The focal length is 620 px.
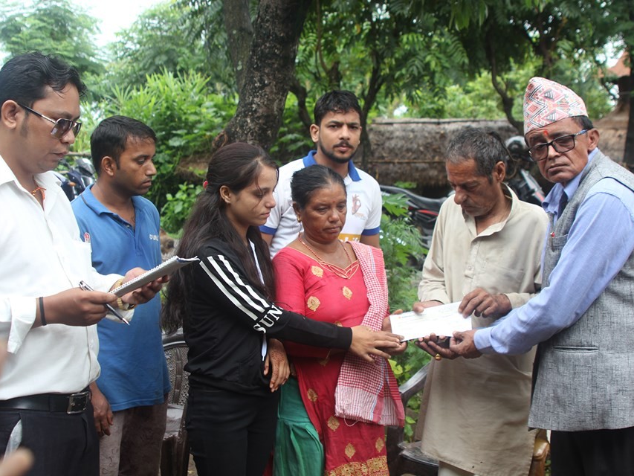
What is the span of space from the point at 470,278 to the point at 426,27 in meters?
4.75

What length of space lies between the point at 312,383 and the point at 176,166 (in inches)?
260

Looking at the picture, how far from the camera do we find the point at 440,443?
115 inches

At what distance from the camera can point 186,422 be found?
101 inches

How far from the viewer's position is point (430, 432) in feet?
9.78

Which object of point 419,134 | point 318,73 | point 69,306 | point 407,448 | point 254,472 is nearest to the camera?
point 69,306

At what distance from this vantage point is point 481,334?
103 inches

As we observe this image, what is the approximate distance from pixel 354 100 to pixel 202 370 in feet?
6.14

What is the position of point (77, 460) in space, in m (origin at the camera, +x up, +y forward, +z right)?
(-0.75, 2.11, -0.81)

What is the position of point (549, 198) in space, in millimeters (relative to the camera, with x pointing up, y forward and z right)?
(162, 2578, 967)

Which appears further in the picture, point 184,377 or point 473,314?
point 184,377

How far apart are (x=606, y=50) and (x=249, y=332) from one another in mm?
8849

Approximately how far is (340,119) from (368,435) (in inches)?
69.2

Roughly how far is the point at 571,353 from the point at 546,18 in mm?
7441

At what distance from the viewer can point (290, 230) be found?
3.36 m

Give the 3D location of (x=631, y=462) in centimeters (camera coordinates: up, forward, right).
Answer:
(-81, 225, 114)

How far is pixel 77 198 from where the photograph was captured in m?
2.92

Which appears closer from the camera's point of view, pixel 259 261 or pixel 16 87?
pixel 16 87

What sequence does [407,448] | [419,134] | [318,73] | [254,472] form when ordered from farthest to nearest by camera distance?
[419,134] > [318,73] > [407,448] > [254,472]

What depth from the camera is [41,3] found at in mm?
21055

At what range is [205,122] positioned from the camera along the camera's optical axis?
29.3 ft

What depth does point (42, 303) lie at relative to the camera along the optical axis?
1898 mm

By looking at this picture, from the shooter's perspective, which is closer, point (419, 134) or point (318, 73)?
point (318, 73)
